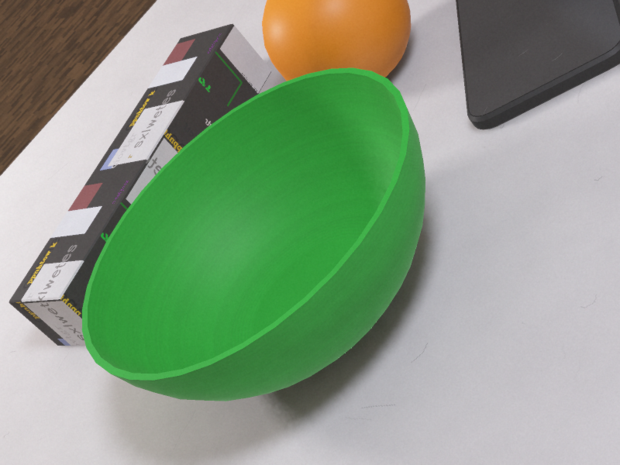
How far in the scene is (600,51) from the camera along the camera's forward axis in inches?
20.97

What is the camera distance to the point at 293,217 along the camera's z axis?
0.582m

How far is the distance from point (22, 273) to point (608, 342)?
414 millimetres

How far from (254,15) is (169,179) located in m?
0.240

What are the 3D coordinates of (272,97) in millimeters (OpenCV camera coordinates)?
(-17, -61, 571)

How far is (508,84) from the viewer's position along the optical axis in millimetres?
557

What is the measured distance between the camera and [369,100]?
53.9 cm

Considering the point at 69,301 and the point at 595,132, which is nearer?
the point at 595,132

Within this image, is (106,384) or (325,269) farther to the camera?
(106,384)

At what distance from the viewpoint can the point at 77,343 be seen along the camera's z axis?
2.117 ft

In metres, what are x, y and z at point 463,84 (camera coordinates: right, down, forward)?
(0.072, -0.070, 0.595)

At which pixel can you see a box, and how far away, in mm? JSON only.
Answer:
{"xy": [130, 163], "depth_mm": 662}

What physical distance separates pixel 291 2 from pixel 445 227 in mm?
149

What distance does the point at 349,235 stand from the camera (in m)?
0.560

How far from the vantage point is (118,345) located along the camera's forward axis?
53.2cm

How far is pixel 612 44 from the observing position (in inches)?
20.89

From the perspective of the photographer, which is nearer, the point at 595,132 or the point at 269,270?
the point at 595,132

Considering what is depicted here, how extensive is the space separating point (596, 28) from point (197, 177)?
19.1 cm
